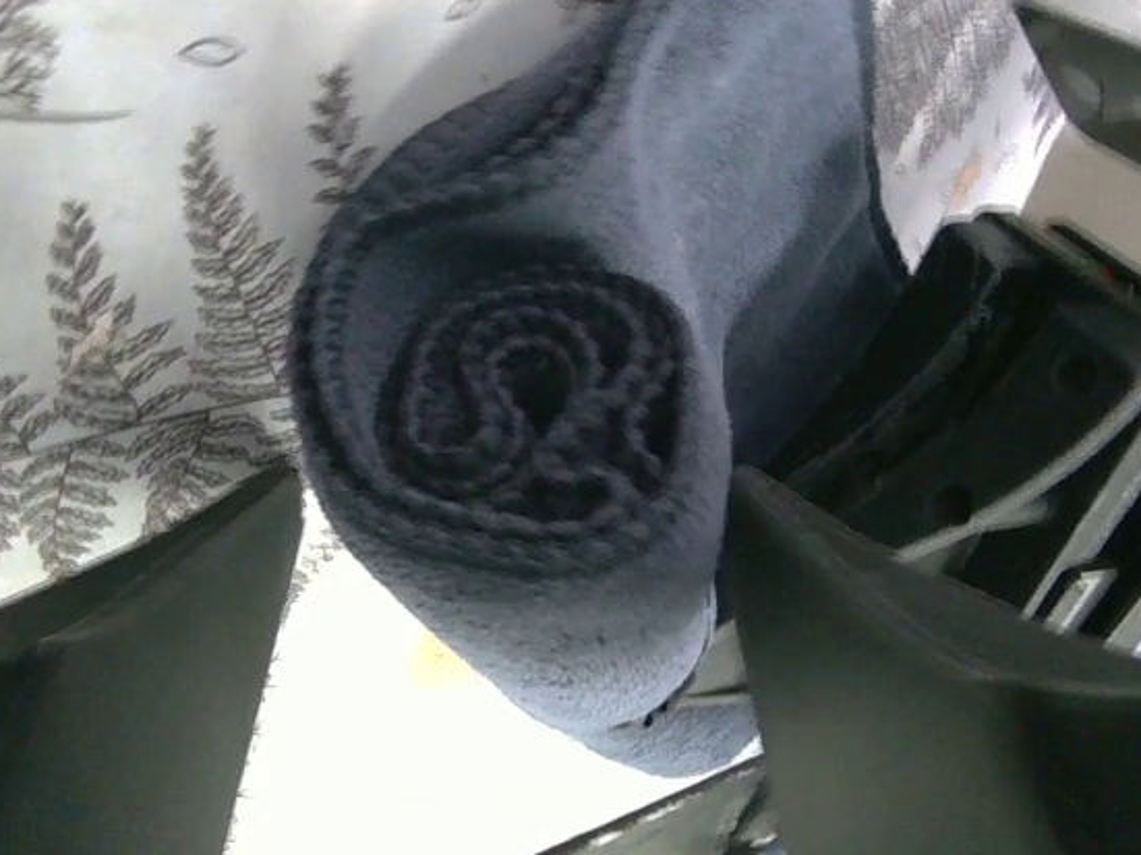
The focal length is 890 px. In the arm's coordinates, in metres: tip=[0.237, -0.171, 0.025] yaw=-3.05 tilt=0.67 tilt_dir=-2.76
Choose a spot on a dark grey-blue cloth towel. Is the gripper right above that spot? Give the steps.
Dark grey-blue cloth towel: at (605, 274)
Where the gripper would land: (506, 483)
Gap right in the image ~ 0.014 m
Gap up in the image ~ 0.039 m
Image right, in the arm's axes = (cos(yaw), sin(yaw)) = (cos(-3.05), sin(-3.05)) = (-0.996, -0.091)
Image up, in the arm's axes = (-sin(yaw), cos(yaw)) = (0.091, -0.996)
Move = gap right * image right + gap up * image up = 0.014 * (-0.996, -0.091) + 0.039 * (0.091, -0.996) = (-0.010, -0.040) m
Goal = tip + move = (0.237, -0.171) + (-0.010, -0.040) = (0.227, -0.211) m
Distance to move = sqrt((-0.010)**2 + (-0.040)**2) = 0.041 m
Lined up (within 0.02 m)? 0.041 >= 0.02, so no
